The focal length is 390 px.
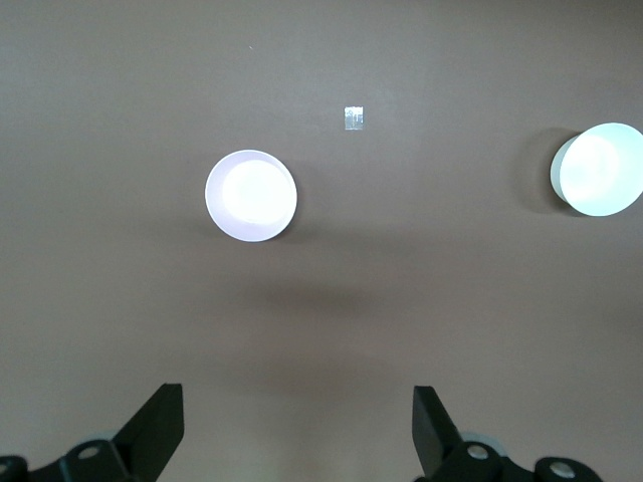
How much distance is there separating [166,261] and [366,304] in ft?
0.996

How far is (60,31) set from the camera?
0.504 metres

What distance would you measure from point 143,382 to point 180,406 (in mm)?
547

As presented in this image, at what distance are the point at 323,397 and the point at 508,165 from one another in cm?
44.7

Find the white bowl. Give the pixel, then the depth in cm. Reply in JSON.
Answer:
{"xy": [598, 169], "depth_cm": 53.3}

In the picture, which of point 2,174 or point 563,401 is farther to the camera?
point 563,401

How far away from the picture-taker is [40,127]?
0.530m

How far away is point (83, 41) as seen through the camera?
50.6 centimetres

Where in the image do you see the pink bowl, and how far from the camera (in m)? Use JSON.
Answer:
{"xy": [252, 196], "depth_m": 0.550}

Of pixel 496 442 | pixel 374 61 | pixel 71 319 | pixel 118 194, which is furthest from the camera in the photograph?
pixel 496 442

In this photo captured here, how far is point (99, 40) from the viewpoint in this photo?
506 millimetres

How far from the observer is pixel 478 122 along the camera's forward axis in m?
0.529

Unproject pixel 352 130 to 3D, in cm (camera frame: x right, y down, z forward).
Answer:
(3.8, -15.8, 53.2)

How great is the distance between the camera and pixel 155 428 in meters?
0.124

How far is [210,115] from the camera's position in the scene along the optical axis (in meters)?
0.528

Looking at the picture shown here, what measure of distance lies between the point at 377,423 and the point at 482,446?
22.79 inches

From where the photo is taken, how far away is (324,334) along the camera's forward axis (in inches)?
23.52

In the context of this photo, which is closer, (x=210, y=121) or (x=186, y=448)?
(x=210, y=121)

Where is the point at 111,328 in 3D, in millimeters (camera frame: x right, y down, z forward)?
(-329, 129, 596)
